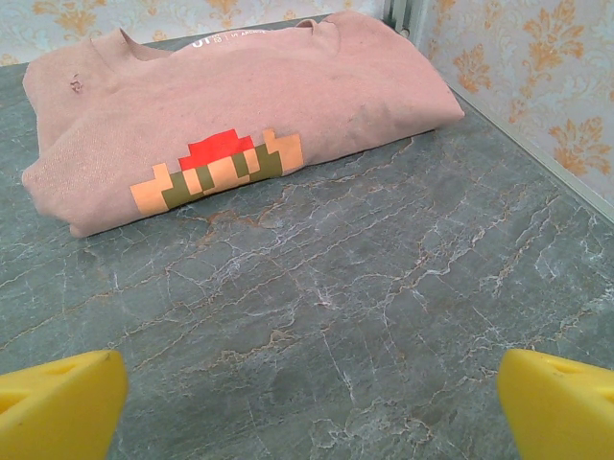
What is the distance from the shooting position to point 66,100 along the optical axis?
0.240m

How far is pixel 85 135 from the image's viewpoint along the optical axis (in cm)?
20.6

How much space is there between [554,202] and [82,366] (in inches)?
9.64

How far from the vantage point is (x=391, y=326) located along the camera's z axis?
0.172 metres

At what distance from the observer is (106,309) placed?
179mm

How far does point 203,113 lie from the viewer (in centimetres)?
21.8

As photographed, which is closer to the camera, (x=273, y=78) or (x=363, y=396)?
(x=363, y=396)

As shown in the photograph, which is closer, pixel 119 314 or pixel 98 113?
pixel 119 314

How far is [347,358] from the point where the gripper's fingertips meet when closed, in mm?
74

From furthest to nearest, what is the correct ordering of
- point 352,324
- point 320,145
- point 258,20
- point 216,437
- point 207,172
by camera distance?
1. point 258,20
2. point 320,145
3. point 207,172
4. point 352,324
5. point 216,437

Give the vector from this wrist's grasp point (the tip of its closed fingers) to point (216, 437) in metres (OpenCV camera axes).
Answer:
(-0.037, 0.046, 0.049)

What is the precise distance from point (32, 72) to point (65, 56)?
0.024 meters

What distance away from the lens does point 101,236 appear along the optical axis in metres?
0.208

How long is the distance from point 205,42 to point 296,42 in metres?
0.067

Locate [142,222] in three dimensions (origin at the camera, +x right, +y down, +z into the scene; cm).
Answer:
(-9.7, -0.2, 21.4)

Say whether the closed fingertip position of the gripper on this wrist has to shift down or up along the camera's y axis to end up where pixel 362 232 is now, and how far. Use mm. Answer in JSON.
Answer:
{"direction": "up", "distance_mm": 32}

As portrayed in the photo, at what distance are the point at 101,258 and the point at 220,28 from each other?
0.308 m

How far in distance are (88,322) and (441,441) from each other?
0.530 ft

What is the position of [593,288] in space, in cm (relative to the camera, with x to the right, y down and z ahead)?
(13.9, 3.1, 18.3)

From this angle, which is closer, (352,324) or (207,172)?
(352,324)

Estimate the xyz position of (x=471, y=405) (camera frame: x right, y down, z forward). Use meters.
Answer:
(0.064, 0.072, 0.149)

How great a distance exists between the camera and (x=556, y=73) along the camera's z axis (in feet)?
0.991

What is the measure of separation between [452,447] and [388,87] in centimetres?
19.6

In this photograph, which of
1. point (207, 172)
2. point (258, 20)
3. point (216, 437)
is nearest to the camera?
point (216, 437)

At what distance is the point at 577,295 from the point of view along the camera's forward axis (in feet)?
0.594

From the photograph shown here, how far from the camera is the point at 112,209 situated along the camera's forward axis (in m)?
0.194

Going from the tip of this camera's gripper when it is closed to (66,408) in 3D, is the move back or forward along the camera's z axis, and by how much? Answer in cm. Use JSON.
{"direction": "back", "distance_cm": 2.0}
